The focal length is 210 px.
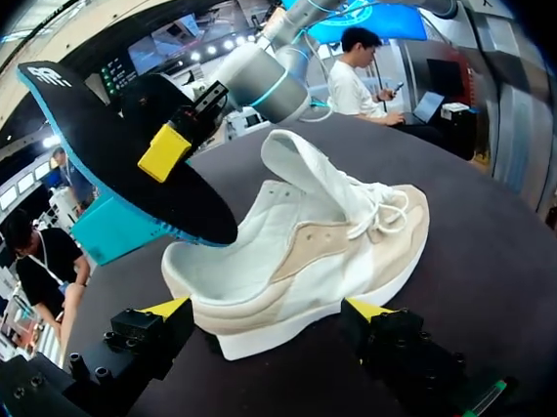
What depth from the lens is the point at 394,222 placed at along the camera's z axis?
160 millimetres

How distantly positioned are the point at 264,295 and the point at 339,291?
0.211 ft

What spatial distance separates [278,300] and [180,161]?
0.119 metres

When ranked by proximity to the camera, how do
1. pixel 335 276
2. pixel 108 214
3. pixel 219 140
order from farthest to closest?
pixel 219 140
pixel 108 214
pixel 335 276

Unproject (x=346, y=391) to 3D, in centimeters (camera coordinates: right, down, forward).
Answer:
(6.0, 15.1, 11.5)

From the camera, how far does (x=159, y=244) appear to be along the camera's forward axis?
38.7cm

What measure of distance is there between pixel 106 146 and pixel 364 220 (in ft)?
0.587

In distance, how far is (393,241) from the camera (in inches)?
6.30

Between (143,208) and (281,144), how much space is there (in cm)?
10.0

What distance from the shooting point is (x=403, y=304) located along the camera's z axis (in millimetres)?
164

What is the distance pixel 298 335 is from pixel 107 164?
0.210m

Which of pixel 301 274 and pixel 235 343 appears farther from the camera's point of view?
pixel 235 343

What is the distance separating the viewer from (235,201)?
433 mm

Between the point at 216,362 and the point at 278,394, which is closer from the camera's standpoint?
the point at 278,394

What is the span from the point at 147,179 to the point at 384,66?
2.894 metres

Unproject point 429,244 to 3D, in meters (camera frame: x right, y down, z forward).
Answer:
(0.189, 0.041, 0.205)

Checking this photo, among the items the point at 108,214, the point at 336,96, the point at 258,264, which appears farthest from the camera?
the point at 336,96

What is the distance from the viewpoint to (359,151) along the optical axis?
45.6cm

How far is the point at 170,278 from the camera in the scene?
5.07 inches

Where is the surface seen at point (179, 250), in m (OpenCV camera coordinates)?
(-0.079, 0.033, 0.149)

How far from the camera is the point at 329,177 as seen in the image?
11.9 centimetres

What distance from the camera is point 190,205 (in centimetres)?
12.1

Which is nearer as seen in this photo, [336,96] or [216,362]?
[216,362]
